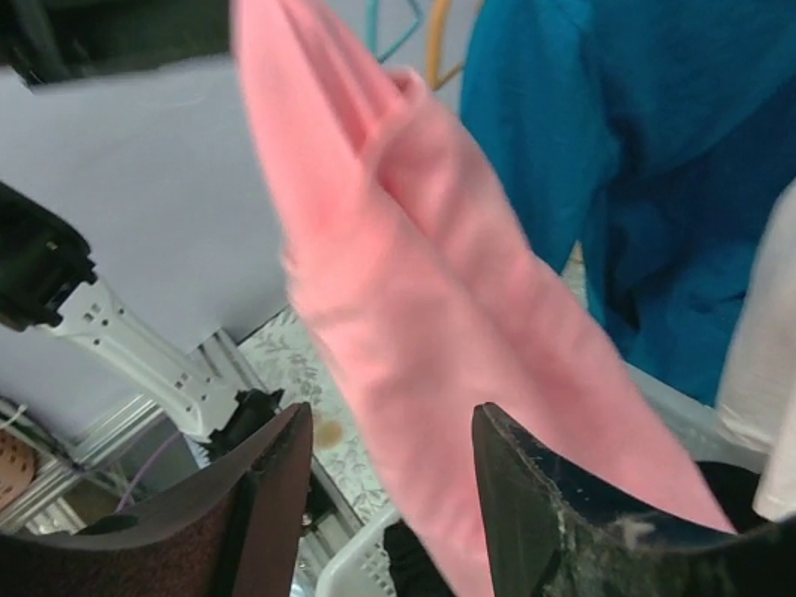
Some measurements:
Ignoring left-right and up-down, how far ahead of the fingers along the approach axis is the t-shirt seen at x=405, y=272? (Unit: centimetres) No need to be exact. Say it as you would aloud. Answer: Six centimetres
